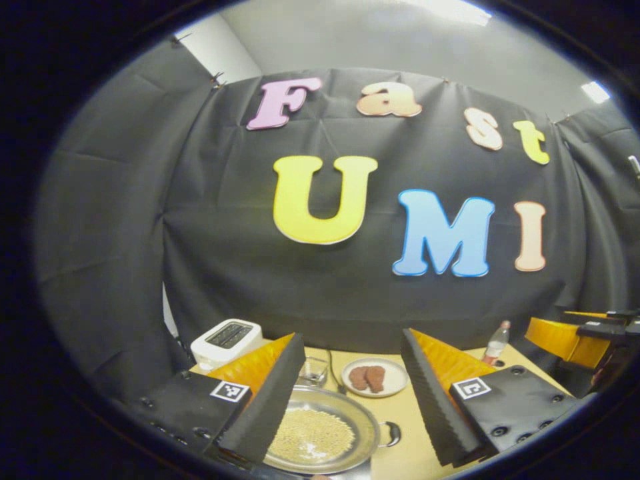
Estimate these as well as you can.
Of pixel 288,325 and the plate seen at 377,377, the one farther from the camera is pixel 288,325.
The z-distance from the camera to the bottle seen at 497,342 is 43 cm.
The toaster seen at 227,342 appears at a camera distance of 48 cm.
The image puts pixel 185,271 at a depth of 80 cm.
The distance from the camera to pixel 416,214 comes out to 67 cm.
